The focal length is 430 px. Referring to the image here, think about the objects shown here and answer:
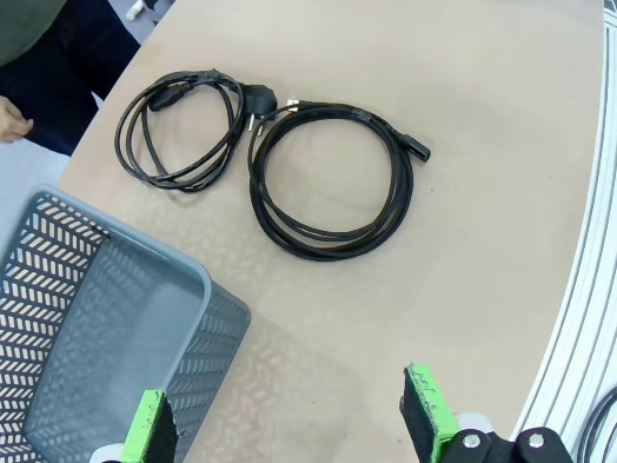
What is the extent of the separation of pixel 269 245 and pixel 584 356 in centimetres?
34.1

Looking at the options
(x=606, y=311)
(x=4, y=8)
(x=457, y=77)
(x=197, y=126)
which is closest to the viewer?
(x=606, y=311)

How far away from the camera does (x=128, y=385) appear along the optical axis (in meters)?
0.40

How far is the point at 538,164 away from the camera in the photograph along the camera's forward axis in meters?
0.40

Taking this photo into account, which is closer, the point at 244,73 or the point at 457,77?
the point at 457,77

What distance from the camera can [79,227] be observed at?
40.5 centimetres

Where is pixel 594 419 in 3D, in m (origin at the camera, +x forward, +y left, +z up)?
(0.327, -0.289, -0.181)

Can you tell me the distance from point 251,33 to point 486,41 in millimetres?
295

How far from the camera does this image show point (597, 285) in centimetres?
36.5

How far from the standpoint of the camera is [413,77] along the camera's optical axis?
45.0 cm

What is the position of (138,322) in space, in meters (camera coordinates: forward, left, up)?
(0.414, 0.178, -0.094)

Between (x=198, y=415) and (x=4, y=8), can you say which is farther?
(x=4, y=8)

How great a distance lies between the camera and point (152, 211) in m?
0.45

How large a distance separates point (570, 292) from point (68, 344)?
0.54m

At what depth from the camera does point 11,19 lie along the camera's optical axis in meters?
0.55

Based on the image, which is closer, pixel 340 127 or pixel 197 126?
pixel 340 127

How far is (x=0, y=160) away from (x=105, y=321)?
1.80m

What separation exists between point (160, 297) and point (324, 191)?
200 millimetres

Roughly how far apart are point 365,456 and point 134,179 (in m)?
0.39

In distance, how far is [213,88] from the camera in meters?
0.49

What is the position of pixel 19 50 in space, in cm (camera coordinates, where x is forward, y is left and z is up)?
(61.0, 52.8, 34.9)

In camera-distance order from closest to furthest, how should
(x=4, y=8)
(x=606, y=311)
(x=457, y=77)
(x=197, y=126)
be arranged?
(x=606, y=311) → (x=457, y=77) → (x=197, y=126) → (x=4, y=8)

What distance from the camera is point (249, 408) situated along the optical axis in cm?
37.5
